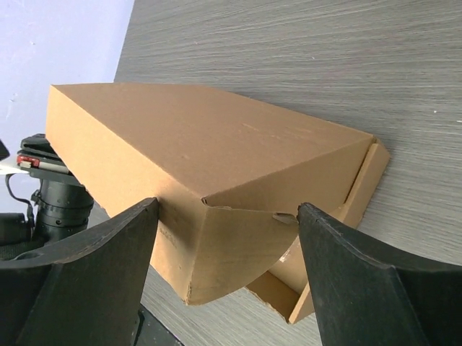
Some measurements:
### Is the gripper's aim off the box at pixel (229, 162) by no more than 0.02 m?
yes

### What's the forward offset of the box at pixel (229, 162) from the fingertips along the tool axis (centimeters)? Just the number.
2.5

